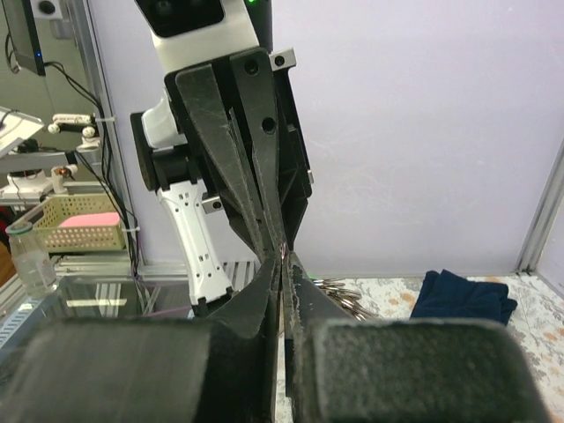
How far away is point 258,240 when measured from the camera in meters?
0.174

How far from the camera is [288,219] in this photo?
0.214m

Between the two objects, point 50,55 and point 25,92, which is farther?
point 25,92

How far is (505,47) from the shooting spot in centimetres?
68.9

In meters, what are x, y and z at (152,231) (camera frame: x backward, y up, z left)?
(-0.855, -0.039, 0.331)

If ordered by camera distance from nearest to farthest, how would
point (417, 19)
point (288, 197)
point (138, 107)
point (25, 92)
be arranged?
point (288, 197), point (417, 19), point (138, 107), point (25, 92)

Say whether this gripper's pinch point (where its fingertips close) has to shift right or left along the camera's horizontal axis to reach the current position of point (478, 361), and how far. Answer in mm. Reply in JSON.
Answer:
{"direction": "right", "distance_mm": 19}

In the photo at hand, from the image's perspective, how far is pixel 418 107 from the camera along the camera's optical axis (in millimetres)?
739

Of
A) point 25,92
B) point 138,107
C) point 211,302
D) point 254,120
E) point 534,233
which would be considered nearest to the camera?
point 254,120

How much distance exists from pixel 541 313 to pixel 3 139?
42.70 inches

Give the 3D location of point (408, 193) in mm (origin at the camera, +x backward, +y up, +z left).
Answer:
(-828, 53, -297)

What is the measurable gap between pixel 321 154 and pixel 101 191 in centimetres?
96.5

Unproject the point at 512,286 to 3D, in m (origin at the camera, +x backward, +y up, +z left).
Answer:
(-0.819, -0.171, -0.546)

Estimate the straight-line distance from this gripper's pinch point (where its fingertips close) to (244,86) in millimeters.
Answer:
97

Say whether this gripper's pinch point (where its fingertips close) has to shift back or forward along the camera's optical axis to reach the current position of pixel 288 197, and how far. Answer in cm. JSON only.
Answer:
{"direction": "forward", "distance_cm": 7.5}

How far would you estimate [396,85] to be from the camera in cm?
71.9

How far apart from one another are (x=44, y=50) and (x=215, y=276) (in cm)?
58.7

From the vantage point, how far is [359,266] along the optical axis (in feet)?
3.015

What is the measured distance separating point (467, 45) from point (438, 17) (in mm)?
84

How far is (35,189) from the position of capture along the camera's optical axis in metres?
1.220

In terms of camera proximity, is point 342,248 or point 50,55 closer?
point 50,55

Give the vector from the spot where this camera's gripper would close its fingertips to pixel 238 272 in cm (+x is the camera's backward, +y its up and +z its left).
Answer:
(-72.4, -12.6, 11.7)

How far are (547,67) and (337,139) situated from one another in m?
0.455

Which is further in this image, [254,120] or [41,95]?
[41,95]

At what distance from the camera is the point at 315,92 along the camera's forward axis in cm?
72.2

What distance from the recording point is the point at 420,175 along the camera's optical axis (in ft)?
2.655

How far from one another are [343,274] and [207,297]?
46.6 centimetres
